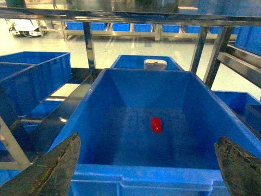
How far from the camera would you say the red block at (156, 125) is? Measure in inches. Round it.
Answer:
22in
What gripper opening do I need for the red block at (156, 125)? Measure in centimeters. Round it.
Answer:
4cm
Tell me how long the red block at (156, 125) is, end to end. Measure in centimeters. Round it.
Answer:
6cm
